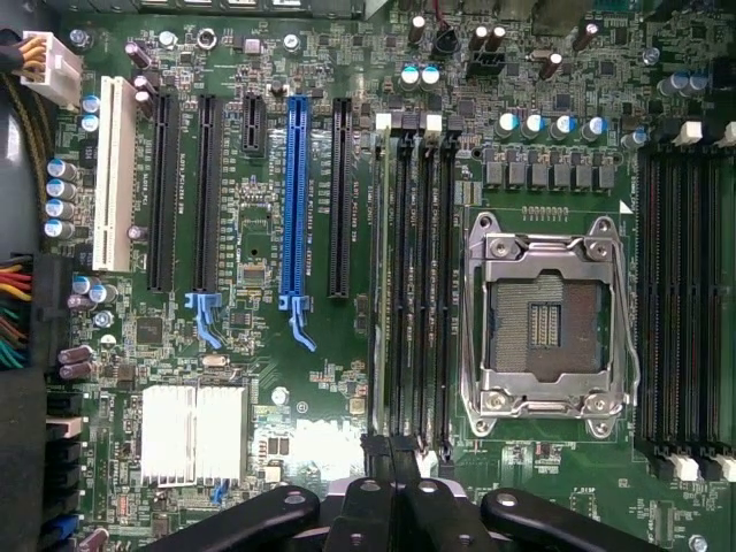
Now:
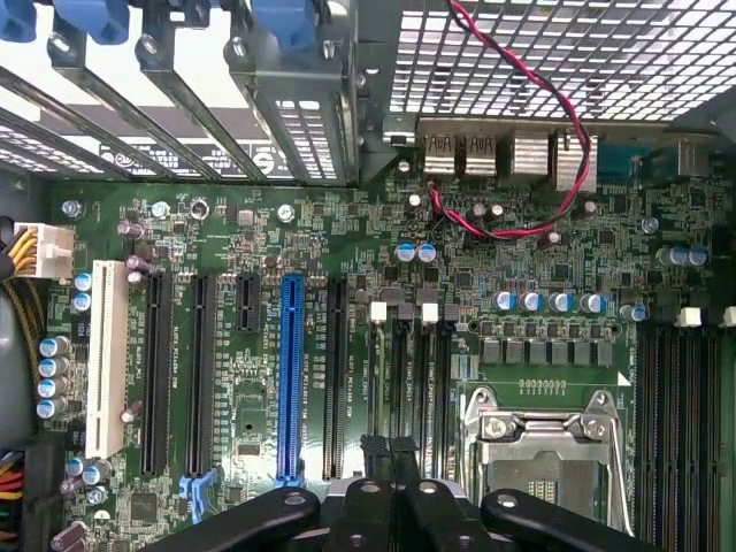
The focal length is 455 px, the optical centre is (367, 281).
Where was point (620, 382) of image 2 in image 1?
[622, 210]
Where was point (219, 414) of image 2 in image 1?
[224, 239]
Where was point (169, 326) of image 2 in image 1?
[176, 153]
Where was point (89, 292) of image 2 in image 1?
[96, 114]
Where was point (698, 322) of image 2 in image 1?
[699, 135]
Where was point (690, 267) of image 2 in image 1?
[691, 96]
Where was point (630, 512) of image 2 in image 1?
[633, 337]
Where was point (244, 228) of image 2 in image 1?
[251, 57]
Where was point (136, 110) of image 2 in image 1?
out of view
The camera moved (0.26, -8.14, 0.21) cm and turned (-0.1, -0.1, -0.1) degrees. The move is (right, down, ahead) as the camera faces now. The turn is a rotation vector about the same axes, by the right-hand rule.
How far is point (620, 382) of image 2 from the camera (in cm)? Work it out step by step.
Same point in image 1: (622, 210)
Lens distortion: small
Without the rotation = (622, 210) rotated by (0.1, 0.1, 0.1) degrees = (623, 210)
Parallax in y = 210 - 382 = -172 px
Pixels from centre = 210 - 281 = -71 px
Depth = (focal length * move down - pixels from centre * move ahead) / parallax = (455 * (-8.14) - (-71) * 0.21) / (-172) = (-3703.7 - (-14.91)) / (-172) = -3688.79 / (-172) = 21.4 cm
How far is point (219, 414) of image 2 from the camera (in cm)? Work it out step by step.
Same point in image 1: (224, 239)
Lens distortion: small
Without the rotation = (224, 239) rotated by (0.1, 0.1, 0.1) degrees = (225, 238)
Parallax in y = 238 - 414 = -176 px
Pixels from centre = 238 - 281 = -43 px
Depth = (focal length * move down - pixels from centre * move ahead) / parallax = (455 * (-8.14) - (-43) * 0.21) / (-176) = (-3703.7 - (-9.03)) / (-176) = -3694.67 / (-176) = 21.0 cm
